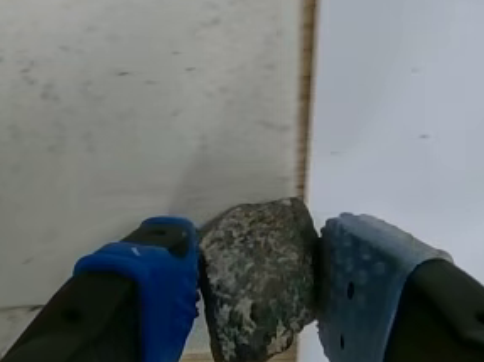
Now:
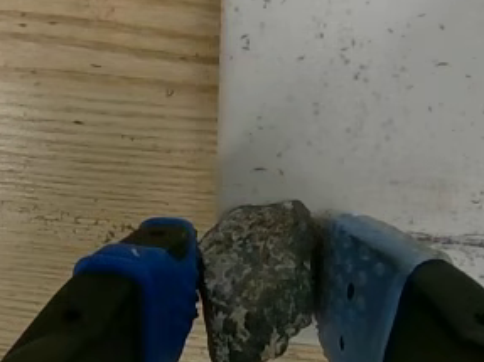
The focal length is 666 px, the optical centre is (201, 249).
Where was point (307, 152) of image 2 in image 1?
[16, 175]
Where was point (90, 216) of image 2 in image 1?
out of view
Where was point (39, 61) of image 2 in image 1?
out of view
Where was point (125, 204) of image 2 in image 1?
out of view
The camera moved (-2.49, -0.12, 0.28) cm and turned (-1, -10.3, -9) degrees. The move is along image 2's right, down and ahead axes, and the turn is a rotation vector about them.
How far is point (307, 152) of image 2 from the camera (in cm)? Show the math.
Match in image 1: (16, 175)
Lens distortion: small
Without the rotation = (16, 175) rotated by (1, 10.3, 9) degrees = (154, 148)
Disparity in x = 154 − 307 = -153 px
Pixels from centre = 154 − 201 = -47 px
Depth = (focal length × move right − pixels from centre × move ahead) ÷ disparity = (666 × (-2.49) − (-47) × 0.28) ÷ (-153) = (-1658.34 − (-13.16)) ÷ (-153) = -1645.18 ÷ (-153) = 10.8 cm
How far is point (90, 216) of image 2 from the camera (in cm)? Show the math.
Match in image 1: out of view, so can't triangulate
Depth ≈ 13.3 cm
